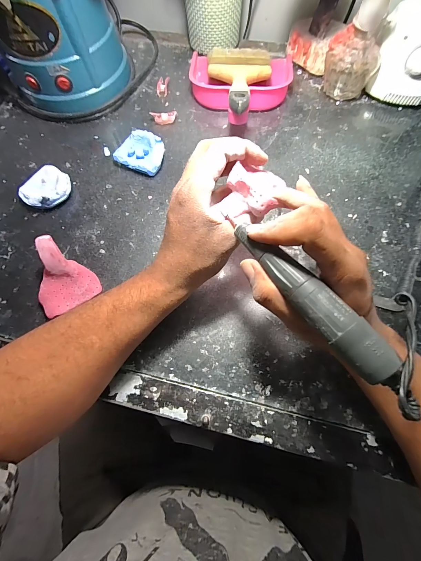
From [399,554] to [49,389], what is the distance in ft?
3.586

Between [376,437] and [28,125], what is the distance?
24.02 inches

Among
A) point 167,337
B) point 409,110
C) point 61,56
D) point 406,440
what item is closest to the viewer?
point 406,440

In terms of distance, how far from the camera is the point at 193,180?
0.212 meters

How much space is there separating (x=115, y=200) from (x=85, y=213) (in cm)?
4.2

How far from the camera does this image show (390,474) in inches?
9.18

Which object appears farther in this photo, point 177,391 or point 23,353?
point 177,391

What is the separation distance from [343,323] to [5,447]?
27.1 centimetres

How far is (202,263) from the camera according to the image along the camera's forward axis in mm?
231

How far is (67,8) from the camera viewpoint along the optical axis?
31.0 cm

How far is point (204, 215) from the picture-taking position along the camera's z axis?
215mm

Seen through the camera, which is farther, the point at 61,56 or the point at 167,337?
the point at 61,56

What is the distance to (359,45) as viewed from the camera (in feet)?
1.167

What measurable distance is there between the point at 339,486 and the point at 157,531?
0.350 meters

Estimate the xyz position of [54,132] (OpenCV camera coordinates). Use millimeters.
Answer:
(-240, -229, 404)

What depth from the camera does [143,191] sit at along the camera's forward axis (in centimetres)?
35.7

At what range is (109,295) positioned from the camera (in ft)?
0.789

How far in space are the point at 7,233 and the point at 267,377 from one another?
362 millimetres

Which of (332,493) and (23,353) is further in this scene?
(332,493)

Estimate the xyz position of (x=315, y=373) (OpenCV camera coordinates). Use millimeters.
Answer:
(106, 95, 266)

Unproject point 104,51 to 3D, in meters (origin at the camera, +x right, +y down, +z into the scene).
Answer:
(-0.149, -0.324, 0.370)

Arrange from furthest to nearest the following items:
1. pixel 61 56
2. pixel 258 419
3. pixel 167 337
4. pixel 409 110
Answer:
pixel 409 110, pixel 61 56, pixel 167 337, pixel 258 419

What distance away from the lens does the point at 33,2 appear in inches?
11.58
